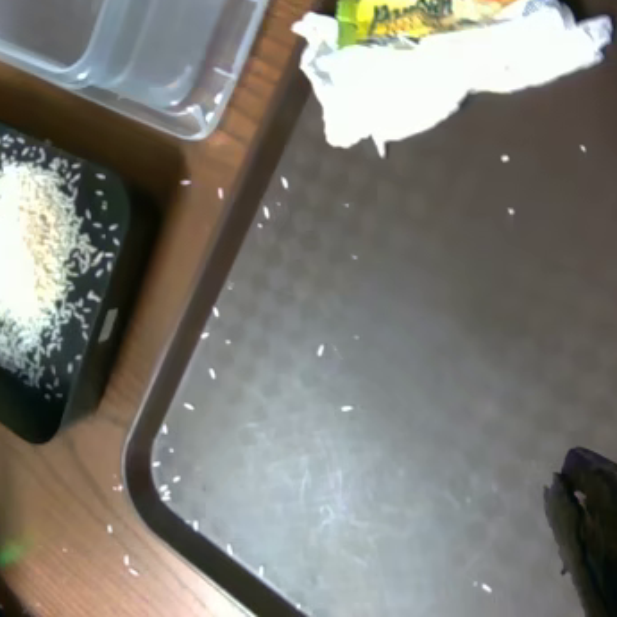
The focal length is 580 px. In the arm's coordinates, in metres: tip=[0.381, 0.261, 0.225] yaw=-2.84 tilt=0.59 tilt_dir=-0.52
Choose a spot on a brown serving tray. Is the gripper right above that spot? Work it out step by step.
Brown serving tray: at (490, 312)
Spot straight below the gripper: (440, 356)
Gap right in the picture ≈ 0.024 m
Gap up in the picture ≈ 0.025 m
Picture right, in the arm's axes = (cos(yaw), sin(yaw)) = (cos(-2.84), sin(-2.84)) = (-0.955, -0.297)
Picture up, in the arm's axes = (-sin(yaw), cos(yaw)) = (0.297, -0.955)
Move = gap right * picture right + gap up * picture up = 0.024 * (-0.955, -0.297) + 0.025 * (0.297, -0.955) = (-0.015, -0.031) m
Target = tip + move = (0.381, 0.261) + (-0.015, -0.031) = (0.366, 0.230) m
Distance to move = sqrt((-0.015)^2 + (-0.031)^2) = 0.034 m
Lined up (within 0.02 m)? 0.034 >= 0.02, so no
